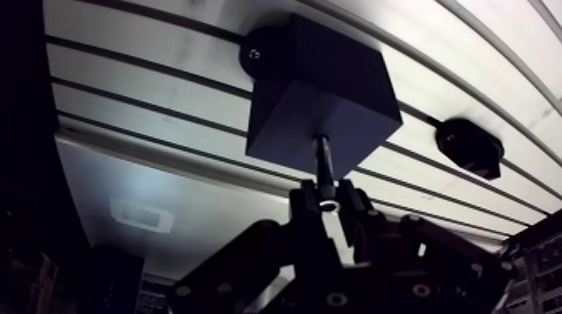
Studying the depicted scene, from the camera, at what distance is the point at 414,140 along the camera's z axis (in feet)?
0.98

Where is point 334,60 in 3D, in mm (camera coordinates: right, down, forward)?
(40, -60, 184)

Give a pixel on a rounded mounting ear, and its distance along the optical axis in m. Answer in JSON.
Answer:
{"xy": [258, 55], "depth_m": 0.217}

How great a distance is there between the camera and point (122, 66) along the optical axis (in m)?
0.24

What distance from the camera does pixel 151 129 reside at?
1.007ft

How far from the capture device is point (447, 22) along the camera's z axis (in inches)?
7.41

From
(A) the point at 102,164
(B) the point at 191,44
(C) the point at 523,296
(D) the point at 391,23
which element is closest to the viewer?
(D) the point at 391,23

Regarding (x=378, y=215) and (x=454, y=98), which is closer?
(x=378, y=215)

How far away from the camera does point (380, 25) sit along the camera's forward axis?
19.9cm

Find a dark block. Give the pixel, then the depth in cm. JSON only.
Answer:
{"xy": [322, 91], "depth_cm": 16.5}

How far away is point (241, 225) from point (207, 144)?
0.578ft

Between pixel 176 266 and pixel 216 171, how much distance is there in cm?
40.5

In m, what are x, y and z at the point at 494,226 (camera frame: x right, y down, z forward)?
(0.412, 0.121, 0.470)

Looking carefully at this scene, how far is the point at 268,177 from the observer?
0.37m

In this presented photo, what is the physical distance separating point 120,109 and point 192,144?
8.3 cm

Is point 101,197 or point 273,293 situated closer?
point 101,197

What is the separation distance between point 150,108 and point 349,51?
0.19 meters

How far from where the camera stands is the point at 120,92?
10.42 inches

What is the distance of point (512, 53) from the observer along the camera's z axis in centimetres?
20.2
